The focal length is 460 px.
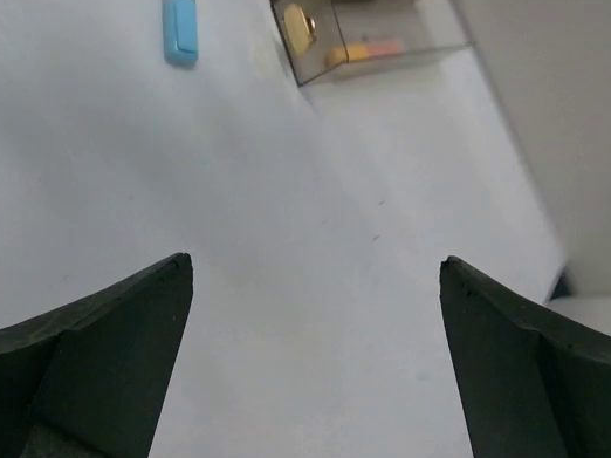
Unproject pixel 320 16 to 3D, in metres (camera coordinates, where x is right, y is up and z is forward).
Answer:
(0.012, 0.172, 0.364)

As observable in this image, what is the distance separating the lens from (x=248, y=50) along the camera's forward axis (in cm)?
37.8

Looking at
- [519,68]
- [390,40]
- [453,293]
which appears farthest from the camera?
[519,68]

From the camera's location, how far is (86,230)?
28.7cm

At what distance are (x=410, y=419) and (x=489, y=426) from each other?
37.8cm

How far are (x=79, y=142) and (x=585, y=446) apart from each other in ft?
0.99

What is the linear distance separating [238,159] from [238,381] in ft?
0.54

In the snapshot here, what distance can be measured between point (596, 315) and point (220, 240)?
1.949 ft

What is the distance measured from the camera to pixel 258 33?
1.267 feet

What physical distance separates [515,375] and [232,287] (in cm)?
27.5

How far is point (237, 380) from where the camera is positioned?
33.9 cm

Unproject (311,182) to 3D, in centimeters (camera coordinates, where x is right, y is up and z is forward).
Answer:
(0.6, 4.1, 40.4)

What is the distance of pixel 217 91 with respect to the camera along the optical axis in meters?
0.35

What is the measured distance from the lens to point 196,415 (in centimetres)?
31.7

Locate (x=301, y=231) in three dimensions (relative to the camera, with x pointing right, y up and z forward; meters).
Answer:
(-0.003, -0.002, 0.390)

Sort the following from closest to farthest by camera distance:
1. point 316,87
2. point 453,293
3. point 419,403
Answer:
point 453,293 → point 316,87 → point 419,403

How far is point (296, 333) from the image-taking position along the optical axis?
37.5 centimetres

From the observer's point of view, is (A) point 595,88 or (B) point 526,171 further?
(B) point 526,171

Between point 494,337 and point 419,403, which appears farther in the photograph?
point 419,403

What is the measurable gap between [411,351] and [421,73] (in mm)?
317

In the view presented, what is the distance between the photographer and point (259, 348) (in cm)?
35.3

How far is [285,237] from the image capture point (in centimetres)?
38.0

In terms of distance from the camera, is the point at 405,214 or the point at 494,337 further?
the point at 405,214
